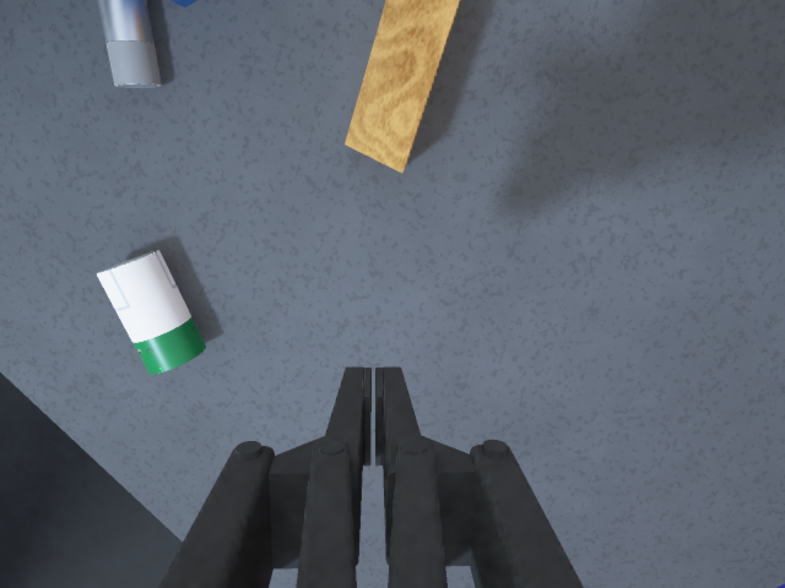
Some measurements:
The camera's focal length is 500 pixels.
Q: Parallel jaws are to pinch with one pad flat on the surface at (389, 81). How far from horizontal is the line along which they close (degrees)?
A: 33
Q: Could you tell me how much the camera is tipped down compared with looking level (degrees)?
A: 72
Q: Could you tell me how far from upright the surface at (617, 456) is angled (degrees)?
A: 90
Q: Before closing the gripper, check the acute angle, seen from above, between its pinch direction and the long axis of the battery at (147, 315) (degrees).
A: 70
